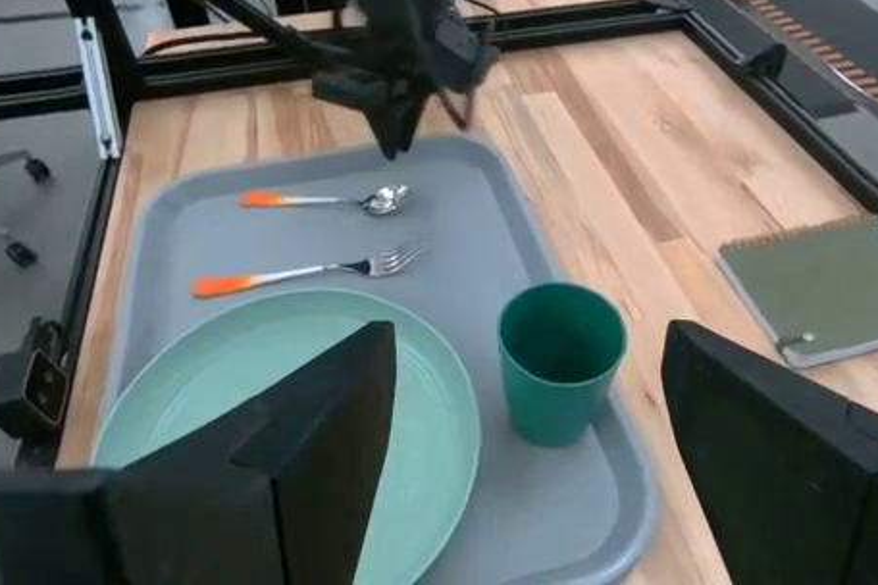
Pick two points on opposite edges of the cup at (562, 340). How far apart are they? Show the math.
Actual size: about 11.5 cm
Edge pixels: (562, 283), (562, 445)
Size in pixels = 445 - 283 = 162 px
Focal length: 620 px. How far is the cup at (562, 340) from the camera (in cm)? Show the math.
Depth = focal length * actual size / size in pixels = 620 * 11.5 / 162 = 44.0 cm
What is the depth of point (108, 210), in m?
0.632
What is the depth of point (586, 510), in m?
0.410
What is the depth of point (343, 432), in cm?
7.4
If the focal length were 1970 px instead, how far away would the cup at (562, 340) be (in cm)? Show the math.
Depth = focal length * actual size / size in pixels = 1970 * 11.5 / 162 = 139.8 cm
